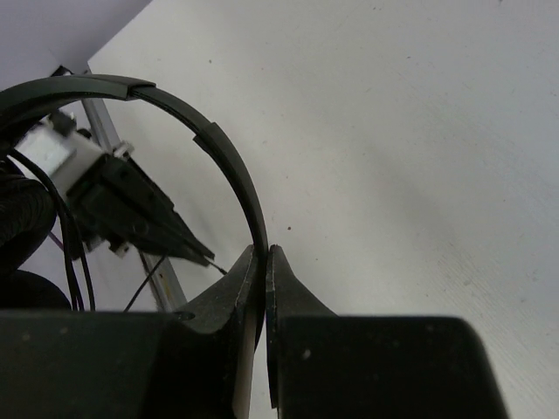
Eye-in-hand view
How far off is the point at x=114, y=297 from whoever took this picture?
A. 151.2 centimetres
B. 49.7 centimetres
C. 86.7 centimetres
B
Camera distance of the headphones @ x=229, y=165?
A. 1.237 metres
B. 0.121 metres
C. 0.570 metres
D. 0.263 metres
B
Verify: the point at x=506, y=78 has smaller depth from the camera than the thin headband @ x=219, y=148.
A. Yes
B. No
B
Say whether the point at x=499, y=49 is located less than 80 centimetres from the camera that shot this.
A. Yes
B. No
A
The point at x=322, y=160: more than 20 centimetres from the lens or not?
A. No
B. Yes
B
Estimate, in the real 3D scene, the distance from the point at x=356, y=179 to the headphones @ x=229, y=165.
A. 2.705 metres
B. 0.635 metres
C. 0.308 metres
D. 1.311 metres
C
